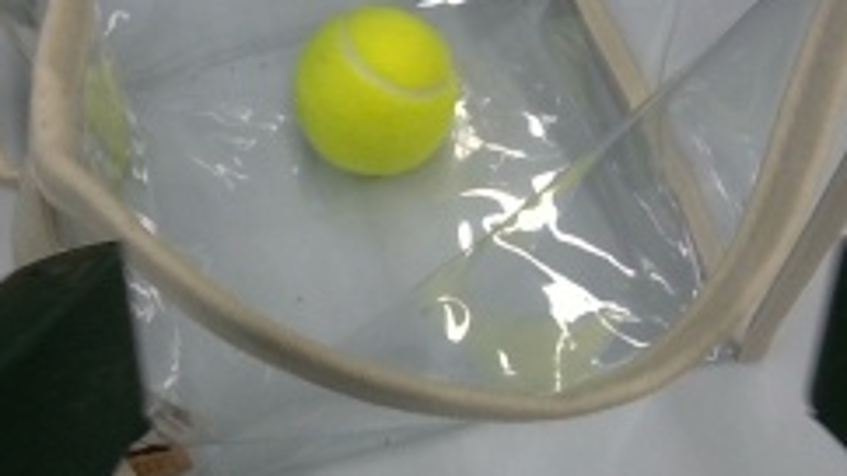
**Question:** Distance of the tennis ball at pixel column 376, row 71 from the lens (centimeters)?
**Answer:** 29.0 centimeters

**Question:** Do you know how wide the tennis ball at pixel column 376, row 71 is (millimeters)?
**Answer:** 64 millimeters

